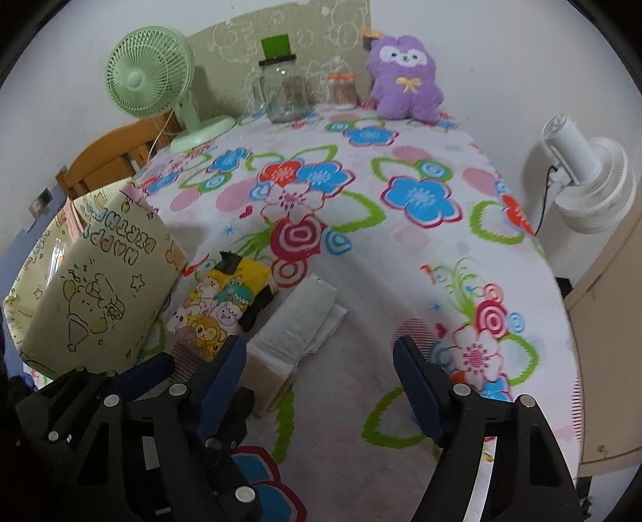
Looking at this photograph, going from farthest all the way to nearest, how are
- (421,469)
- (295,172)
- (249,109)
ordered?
(249,109)
(295,172)
(421,469)

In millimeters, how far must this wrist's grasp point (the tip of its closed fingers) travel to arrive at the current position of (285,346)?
22

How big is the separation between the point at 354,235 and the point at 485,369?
0.143 metres

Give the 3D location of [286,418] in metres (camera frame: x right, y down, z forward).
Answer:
(-0.018, 0.081, 0.123)

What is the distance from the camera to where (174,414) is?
5.8cm

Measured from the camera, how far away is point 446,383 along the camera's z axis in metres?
0.074

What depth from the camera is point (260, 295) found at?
6.20 inches

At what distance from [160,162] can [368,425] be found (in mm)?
602

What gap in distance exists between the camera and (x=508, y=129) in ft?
1.355

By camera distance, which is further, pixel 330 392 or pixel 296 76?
pixel 296 76

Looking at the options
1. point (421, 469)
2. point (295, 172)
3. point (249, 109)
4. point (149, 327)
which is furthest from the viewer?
point (249, 109)

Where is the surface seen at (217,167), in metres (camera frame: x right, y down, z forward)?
(-0.158, -0.167, 0.335)

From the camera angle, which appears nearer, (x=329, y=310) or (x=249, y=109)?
(x=329, y=310)

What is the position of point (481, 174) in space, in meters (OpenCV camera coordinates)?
(0.205, -0.126, 0.243)

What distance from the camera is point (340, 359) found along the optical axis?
0.141 metres

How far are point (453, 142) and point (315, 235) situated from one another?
0.290m

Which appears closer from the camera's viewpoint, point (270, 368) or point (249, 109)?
point (270, 368)

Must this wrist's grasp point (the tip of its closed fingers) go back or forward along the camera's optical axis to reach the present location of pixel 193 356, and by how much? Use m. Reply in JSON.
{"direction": "forward", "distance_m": 0.025}

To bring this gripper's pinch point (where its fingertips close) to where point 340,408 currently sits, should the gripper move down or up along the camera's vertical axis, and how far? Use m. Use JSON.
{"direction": "down", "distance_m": 0.038}

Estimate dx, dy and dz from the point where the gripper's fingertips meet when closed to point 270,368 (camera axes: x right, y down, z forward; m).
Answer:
(-0.028, 0.016, 0.002)

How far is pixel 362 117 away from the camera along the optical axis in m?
0.392

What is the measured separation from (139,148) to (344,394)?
91.2 centimetres

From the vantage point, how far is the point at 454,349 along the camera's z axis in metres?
0.132

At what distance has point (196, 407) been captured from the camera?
65 mm

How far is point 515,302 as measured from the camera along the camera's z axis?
5.55 inches

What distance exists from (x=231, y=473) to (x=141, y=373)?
0.283 feet

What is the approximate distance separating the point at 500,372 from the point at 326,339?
0.116 m
